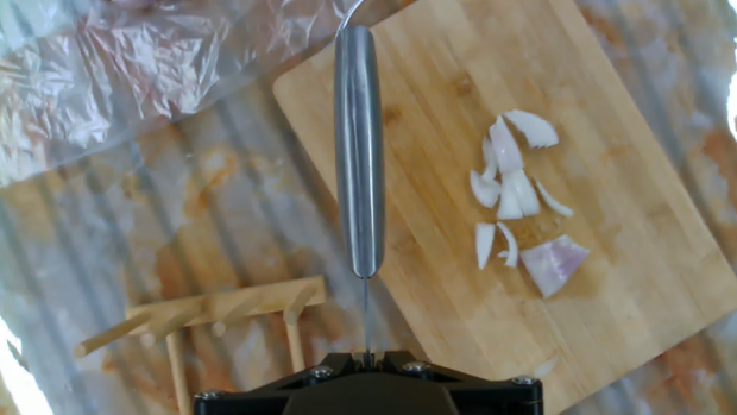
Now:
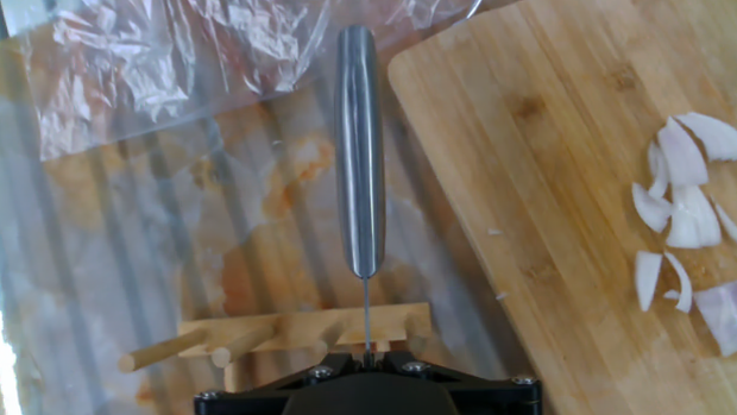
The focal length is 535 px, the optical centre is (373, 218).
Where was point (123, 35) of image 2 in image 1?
[48, 74]
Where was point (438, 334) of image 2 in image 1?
[332, 298]
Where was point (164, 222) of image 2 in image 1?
[105, 230]
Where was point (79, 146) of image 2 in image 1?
[25, 173]
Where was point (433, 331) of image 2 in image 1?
[328, 296]
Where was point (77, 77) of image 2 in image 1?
[15, 114]
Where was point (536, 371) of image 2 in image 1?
[406, 320]
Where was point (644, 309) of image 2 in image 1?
[481, 267]
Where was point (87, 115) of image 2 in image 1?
[28, 146]
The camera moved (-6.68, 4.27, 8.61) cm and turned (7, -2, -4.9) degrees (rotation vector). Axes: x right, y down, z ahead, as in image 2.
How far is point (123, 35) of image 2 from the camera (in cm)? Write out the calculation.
Same point in image 1: (48, 74)
Lens distortion: small
Without the rotation = (48, 74) rotated by (-7, 2, 4.9) degrees = (91, 119)
Disparity in y = 119 − 35 = 84 px
Pixels from centre = 119 − 218 = -99 px
Depth = (focal length × move down − pixels from centre × move ahead) ÷ disparity = (535 × 4.27 − (-99) × 8.61) ÷ 84 = (2284.45 − (-852.39)) ÷ 84 = 3136.84 ÷ 84 = 37.3 cm
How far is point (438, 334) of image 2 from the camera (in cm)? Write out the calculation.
Same point in image 1: (332, 298)
Lens distortion: small
Without the rotation = (332, 298) rotated by (-7, 2, 4.9) degrees = (340, 363)
Disparity in x = 340 − 438 = -98 px
Pixels from centre = 340 − 373 = -33 px
Depth = (focal length × move right − pixels from centre × move ahead) ÷ disparity = (535 × (-6.68) − (-33) × 8.61) ÷ (-98) = (-3573.8 − (-284.13)) ÷ (-98) = -3289.67 ÷ (-98) = 33.6 cm
